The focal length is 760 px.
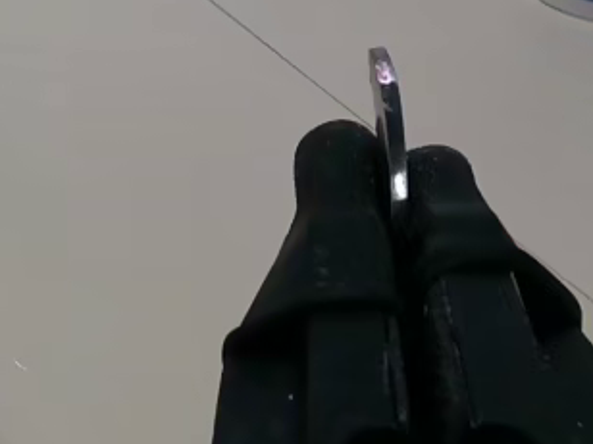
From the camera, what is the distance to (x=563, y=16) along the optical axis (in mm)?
472

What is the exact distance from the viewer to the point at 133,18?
0.374 metres

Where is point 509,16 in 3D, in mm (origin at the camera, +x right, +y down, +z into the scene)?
(132, -127, 457)

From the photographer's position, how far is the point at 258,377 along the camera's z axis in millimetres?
67

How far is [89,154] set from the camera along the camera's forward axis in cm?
28.4

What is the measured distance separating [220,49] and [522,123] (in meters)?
0.150

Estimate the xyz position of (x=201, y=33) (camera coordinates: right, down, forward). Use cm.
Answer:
(-4.8, -9.4, 37.3)

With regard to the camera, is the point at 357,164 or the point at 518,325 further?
the point at 357,164

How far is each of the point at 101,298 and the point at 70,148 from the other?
7.7 cm

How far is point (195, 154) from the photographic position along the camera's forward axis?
296 mm

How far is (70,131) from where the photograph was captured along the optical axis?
293 millimetres

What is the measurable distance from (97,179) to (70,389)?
3.51 inches

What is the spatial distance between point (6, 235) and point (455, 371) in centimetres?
21.2

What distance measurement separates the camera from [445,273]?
0.072 meters

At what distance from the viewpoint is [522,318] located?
0.068 meters

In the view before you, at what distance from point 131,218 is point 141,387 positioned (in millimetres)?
69

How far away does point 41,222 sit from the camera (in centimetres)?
25.4

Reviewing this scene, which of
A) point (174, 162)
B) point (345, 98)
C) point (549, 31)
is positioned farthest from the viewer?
point (549, 31)

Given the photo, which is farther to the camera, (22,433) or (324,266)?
(22,433)

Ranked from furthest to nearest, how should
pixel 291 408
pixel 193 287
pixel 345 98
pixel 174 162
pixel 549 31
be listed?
pixel 549 31 → pixel 345 98 → pixel 174 162 → pixel 193 287 → pixel 291 408

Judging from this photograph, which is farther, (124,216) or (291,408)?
(124,216)

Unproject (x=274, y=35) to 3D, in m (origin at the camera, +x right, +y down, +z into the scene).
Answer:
(-0.011, -0.096, 0.384)
